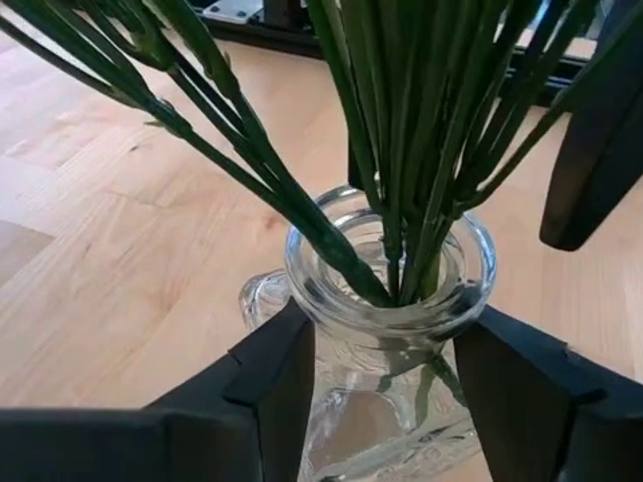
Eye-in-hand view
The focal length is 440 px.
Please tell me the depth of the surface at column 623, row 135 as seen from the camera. 69 millimetres.
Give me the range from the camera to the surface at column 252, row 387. 62 millimetres.
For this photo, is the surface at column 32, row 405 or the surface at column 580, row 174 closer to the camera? The surface at column 580, row 174.
